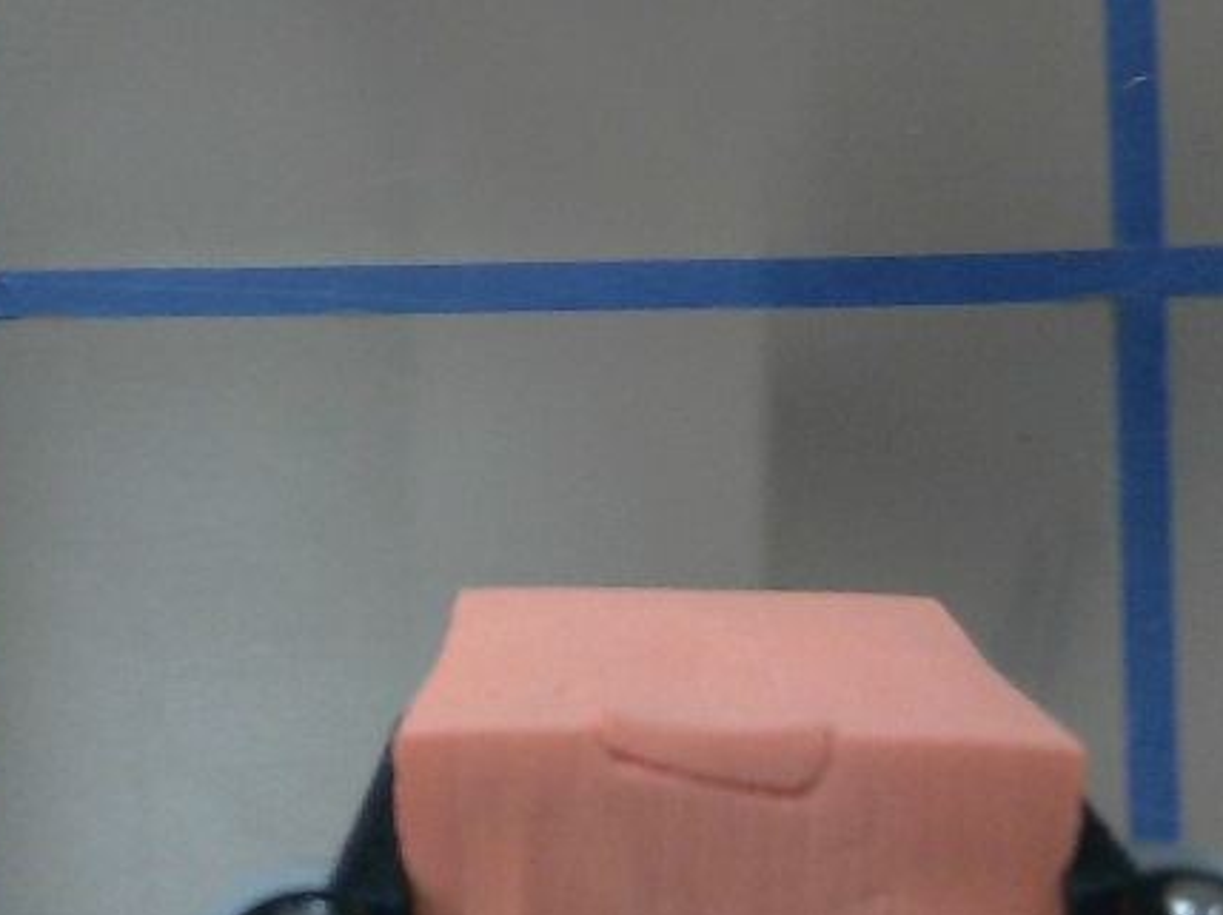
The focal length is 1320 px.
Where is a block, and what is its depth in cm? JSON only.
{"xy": [659, 785], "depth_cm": 11.6}
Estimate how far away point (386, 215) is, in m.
0.27
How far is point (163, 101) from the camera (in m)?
0.27
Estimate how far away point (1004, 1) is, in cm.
25.9
